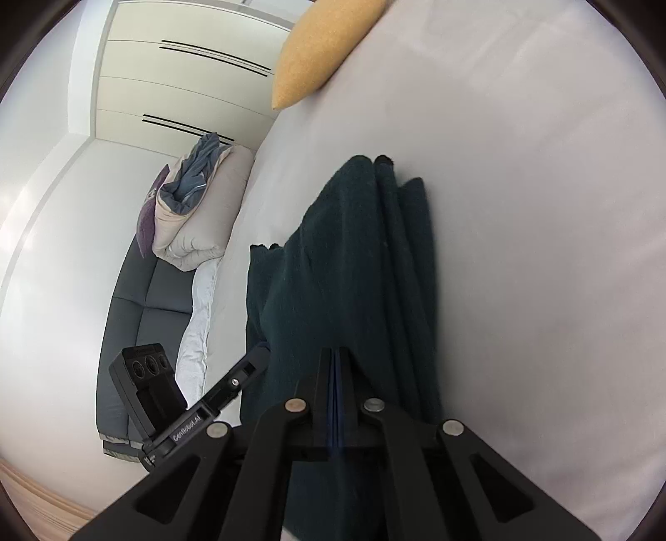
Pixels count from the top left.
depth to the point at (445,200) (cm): 12.4
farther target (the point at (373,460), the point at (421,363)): point at (421,363)
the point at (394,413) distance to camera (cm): 7.3
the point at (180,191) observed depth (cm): 102.6
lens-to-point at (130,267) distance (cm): 136.2
